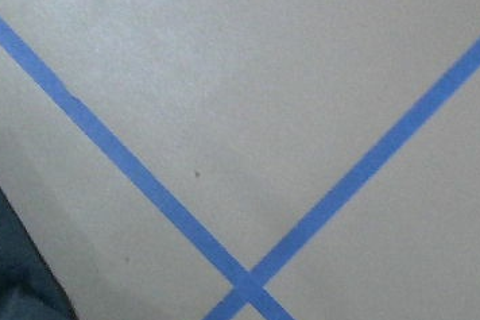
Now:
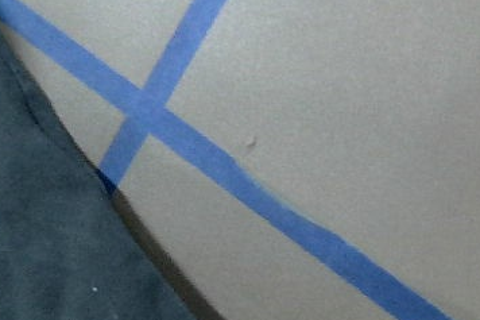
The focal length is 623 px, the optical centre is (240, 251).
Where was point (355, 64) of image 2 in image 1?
[393, 291]
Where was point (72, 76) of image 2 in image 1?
[195, 249]
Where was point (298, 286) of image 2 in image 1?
out of view
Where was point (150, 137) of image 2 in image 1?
[248, 304]
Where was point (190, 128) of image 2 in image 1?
[278, 305]
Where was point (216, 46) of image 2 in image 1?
[306, 257]
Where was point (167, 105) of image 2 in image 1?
[265, 286]
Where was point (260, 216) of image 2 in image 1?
out of view
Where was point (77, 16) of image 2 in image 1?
[207, 210]
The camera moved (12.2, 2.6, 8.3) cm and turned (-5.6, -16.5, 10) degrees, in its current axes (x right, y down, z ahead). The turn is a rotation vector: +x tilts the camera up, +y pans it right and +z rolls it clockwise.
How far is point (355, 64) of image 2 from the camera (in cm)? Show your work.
In image 1: (393, 291)
Lens distortion: small
Without the rotation = (393, 291) rotated by (5.6, 16.5, -10) degrees = (603, 183)
Parallax in x = 603 − 355 = 248 px
Pixels from centre = 603 − 240 = 363 px
Depth = (focal length × move right − pixels from centre × move ahead) ÷ parallax = (623 × 12.2 − 363 × 8.3) ÷ 248 = (7600.6 − 3012.9) ÷ 248 = 4587.7 ÷ 248 = 18.5 cm
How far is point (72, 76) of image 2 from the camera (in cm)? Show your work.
In image 1: (195, 249)
Lens distortion: small
Without the rotation = (195, 249) rotated by (5.6, 16.5, -10) degrees = (371, 179)
Parallax in x = 371 − 72 = 299 px
Pixels from centre = 371 − 240 = 131 px
Depth = (focal length × move right − pixels from centre × move ahead) ÷ parallax = (623 × 12.2 − 131 × 8.3) ÷ 299 = (7600.6 − 1087.3) ÷ 299 = 6513.3 ÷ 299 = 21.8 cm
